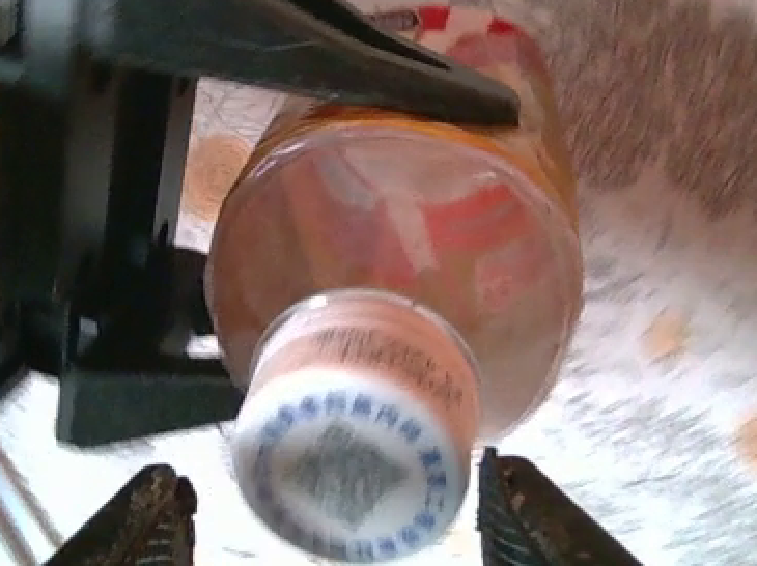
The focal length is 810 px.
Query: need to line up on the white cap, how much each way
Answer in a sentence.
Result: In the plane perpendicular to the gripper's axis, the tool must move to align with the white cap by 0.002 m to the right and 0.008 m up.
Query: Find the depth of the white cap. Answer in a sentence.
Result: From where the picture was taken, the white cap is about 0.093 m away.
